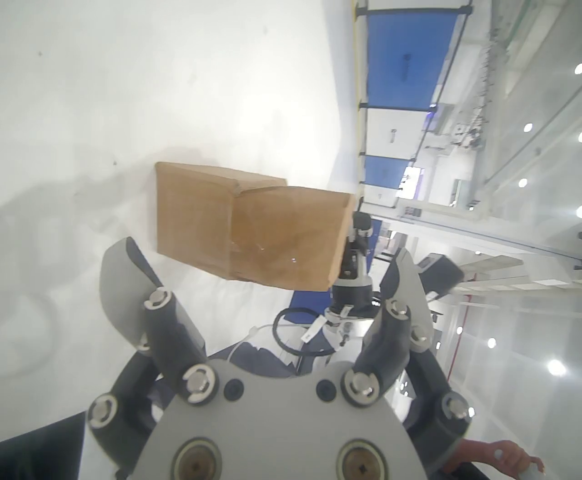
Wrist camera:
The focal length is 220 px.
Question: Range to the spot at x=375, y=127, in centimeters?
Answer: It's about 395.4 centimeters away.

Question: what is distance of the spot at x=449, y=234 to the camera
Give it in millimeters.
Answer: It's about 5943 millimeters away.

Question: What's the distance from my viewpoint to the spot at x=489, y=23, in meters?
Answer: Roughly 4.234 meters.

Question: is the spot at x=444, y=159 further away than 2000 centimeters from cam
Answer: no

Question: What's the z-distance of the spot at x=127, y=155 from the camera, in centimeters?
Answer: Roughly 15.0 centimeters from the viewpoint.

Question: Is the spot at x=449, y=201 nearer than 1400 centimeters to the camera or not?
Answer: yes

